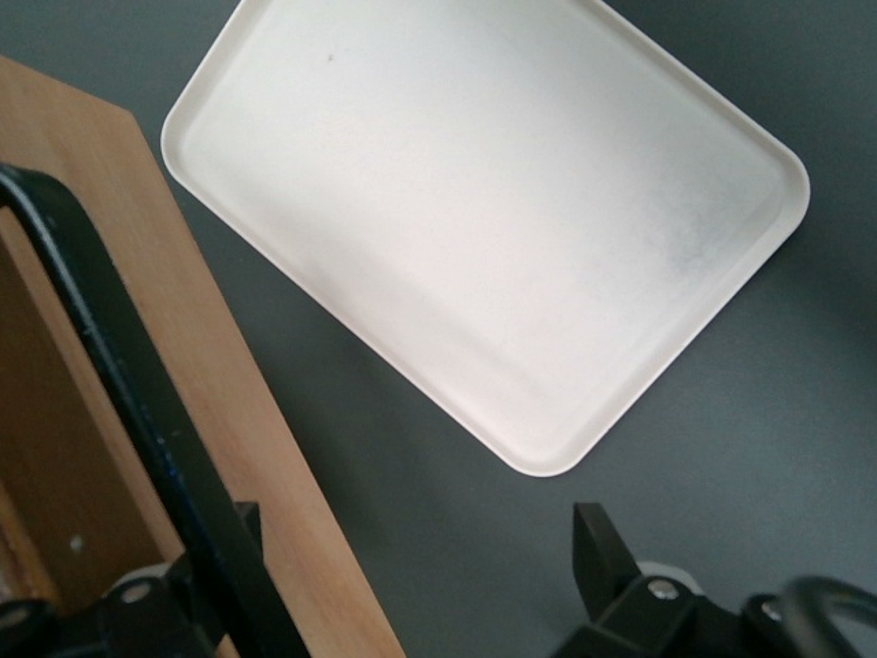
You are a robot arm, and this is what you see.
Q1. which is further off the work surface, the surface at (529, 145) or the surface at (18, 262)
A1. The surface at (18, 262).

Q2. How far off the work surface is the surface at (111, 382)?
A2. Approximately 28.5 cm.

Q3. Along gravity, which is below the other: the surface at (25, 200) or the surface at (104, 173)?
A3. The surface at (104, 173).

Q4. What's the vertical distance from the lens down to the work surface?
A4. Approximately 36.7 cm.

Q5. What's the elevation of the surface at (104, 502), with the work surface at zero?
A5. Approximately 25.9 cm.

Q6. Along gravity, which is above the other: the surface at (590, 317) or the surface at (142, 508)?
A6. The surface at (142, 508).

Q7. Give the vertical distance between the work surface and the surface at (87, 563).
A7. Approximately 26.8 cm.

